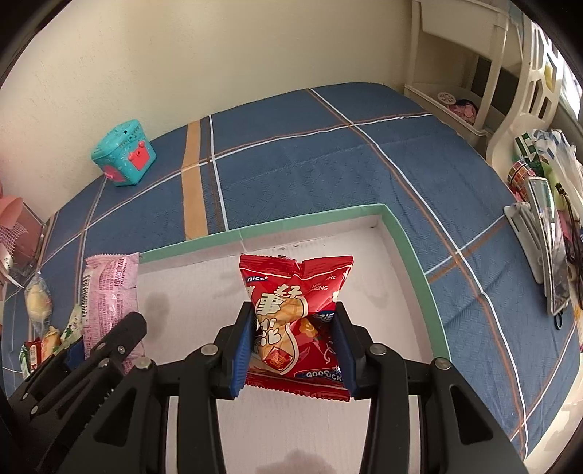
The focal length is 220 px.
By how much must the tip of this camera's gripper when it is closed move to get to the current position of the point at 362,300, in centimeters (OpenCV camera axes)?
(5.5, 0.2, 3.7)

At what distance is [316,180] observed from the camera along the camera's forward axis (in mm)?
230

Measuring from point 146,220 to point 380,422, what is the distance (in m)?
0.29

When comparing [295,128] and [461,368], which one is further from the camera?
[295,128]

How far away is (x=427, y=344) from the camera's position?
0.13m

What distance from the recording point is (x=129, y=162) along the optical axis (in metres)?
0.25

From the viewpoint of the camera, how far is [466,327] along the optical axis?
0.462 ft

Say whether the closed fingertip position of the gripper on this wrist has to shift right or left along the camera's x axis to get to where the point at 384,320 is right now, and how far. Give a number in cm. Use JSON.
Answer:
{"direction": "right", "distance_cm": 7.1}

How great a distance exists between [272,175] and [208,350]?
0.21 meters

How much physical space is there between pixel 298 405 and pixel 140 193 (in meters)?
0.32

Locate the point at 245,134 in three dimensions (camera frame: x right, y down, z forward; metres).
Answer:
(-0.065, -0.168, 0.289)

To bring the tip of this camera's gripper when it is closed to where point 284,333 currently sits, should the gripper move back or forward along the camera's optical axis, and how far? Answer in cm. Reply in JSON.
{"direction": "back", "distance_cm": 3.4}

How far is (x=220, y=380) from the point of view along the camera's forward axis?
2.47 inches

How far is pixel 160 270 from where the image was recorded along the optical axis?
7.67 inches

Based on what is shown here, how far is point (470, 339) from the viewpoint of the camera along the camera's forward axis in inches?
5.31

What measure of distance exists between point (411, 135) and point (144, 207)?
387 mm

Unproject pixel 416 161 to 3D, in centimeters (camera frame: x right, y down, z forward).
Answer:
(16.1, -11.3, 23.6)

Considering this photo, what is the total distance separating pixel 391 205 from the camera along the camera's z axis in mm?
208

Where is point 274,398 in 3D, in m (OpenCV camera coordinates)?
(-0.011, 0.107, 0.137)

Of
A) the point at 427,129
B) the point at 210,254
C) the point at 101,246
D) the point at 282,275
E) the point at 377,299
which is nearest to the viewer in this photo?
the point at 282,275

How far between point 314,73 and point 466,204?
36.7cm

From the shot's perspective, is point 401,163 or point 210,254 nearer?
point 210,254

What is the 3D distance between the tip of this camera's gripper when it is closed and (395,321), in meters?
0.09

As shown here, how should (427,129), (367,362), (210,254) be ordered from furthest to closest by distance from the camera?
(427,129)
(210,254)
(367,362)

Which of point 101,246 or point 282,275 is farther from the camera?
point 101,246

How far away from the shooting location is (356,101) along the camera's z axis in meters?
0.32

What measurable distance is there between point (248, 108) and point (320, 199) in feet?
0.87
